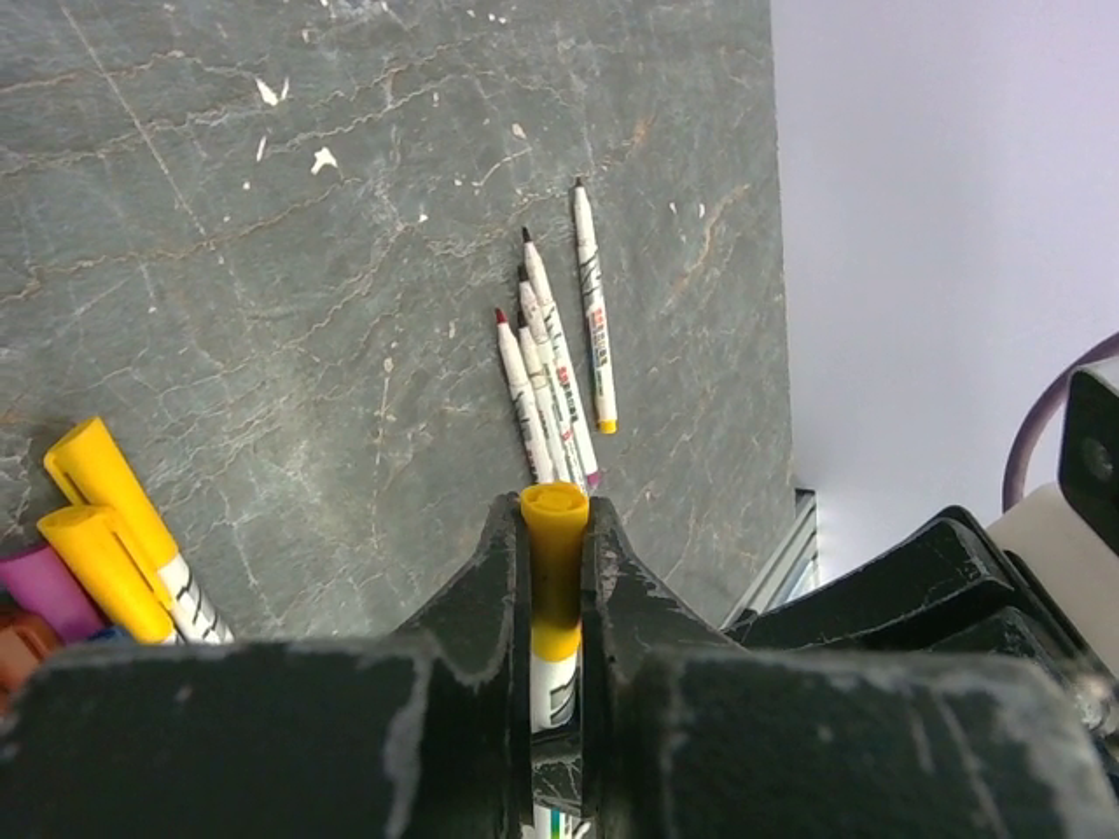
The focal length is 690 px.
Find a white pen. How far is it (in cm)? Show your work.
Location: (584, 222)
Edge pixels: (579, 179), (609, 432)
Size in pixels = √((609 − 579)² + (432 − 179)²) = 255 px
Physical size ≈ 13.4 cm
Distance = focal length × physical size ÷ size in pixels = 690 × 13.4 ÷ 255 = 36.3 cm
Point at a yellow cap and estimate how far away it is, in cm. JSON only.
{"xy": [553, 507], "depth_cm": 12.0}
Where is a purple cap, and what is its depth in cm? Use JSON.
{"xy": [37, 577], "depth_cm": 15.6}
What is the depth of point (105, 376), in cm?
17.4
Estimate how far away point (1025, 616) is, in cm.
15.1
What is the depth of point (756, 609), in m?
0.611
